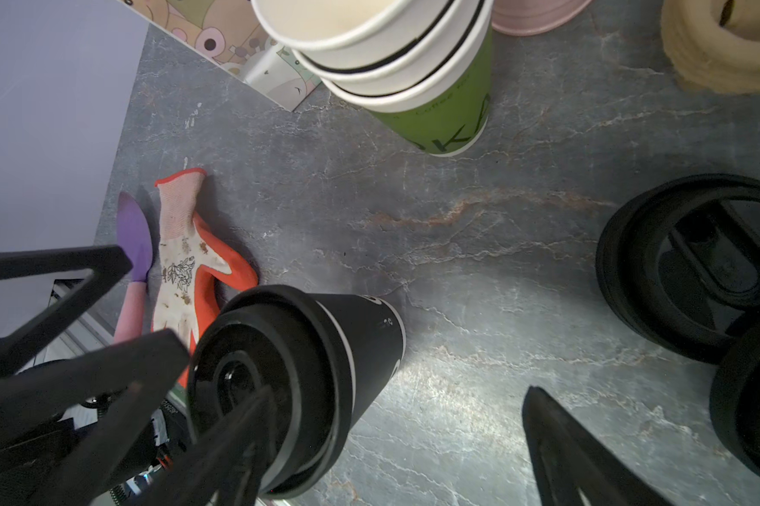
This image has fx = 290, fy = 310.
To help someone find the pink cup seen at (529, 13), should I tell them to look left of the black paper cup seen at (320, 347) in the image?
No
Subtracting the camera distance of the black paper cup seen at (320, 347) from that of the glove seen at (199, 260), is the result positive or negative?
Positive
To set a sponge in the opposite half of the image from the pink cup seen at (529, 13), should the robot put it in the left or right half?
Left
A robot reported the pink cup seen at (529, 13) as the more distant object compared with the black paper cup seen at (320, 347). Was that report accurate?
Yes
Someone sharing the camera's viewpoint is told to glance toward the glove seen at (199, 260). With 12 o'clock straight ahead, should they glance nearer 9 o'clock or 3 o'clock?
9 o'clock
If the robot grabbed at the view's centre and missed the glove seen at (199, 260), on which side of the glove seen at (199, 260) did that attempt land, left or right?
Right
